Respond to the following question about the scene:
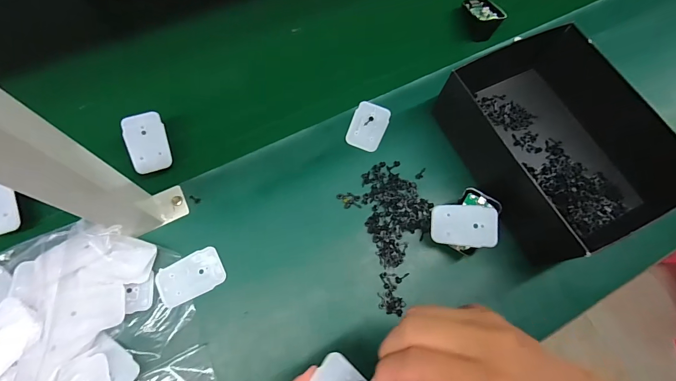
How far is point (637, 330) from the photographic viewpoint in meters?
1.148

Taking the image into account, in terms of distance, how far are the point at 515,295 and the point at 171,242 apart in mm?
389

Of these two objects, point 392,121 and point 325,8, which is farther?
point 325,8

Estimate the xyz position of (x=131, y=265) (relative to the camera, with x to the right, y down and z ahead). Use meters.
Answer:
(-0.215, 0.078, 0.355)

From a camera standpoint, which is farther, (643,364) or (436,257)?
(643,364)

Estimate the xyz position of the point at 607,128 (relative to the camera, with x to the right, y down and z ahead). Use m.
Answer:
(0.335, -0.077, 0.430)

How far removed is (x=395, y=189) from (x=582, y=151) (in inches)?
10.09

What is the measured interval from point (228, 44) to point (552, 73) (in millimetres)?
483

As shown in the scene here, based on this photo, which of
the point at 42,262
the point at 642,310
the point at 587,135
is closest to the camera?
the point at 42,262

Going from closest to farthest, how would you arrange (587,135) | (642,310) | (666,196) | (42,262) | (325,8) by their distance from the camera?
1. (42,262)
2. (666,196)
3. (587,135)
4. (325,8)
5. (642,310)

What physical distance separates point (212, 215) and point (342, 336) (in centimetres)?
19.8

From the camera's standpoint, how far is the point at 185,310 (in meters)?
0.365

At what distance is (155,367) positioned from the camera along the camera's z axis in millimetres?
341

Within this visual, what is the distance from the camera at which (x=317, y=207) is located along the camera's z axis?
1.329 feet

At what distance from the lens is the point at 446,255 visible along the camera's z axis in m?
0.400

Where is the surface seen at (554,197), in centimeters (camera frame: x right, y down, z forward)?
(25.5, 0.8, 40.9)

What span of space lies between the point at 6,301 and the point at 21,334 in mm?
35

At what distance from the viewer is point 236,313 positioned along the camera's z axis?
36.6cm

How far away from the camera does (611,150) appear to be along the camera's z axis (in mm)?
434

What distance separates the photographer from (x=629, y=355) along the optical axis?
1.176m

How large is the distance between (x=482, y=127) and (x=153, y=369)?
0.421 meters

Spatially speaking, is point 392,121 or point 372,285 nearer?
point 372,285

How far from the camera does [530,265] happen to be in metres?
0.387
